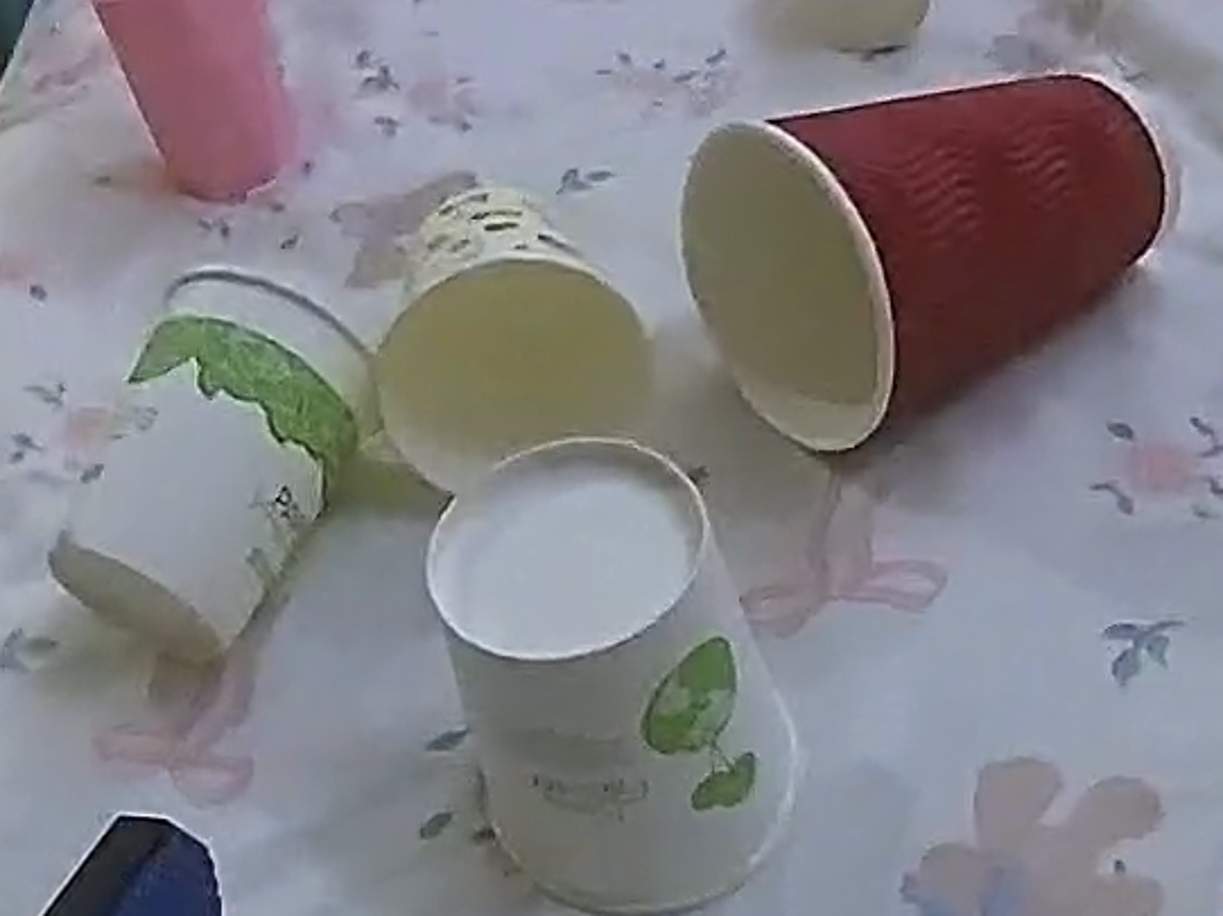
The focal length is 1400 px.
**Is the red ribbed cup at (939, 231) less than 30 millimeters wide from edge to edge? Write 1 for yes and 0 for no.**
0

**In the frame, is the green-banded white cup at (215, 485) to the right or to the left of the red ribbed cup at (939, 231)?**
Left

**Considering only horizontal position, should the pink cup at (197, 48) be moved right or left to be centred in the frame?**
Right

**Which horizontal direction does the red ribbed cup at (939, 231) take toward the yellow-dotted cup at (512, 338) in this image, right or left?**
Left

**Imagine the robot picked up the pink cup at (197, 48) and placed it at the green-banded white cup at (215, 485). Would it have moved the object closer to the camera or farther from the camera?**
Closer

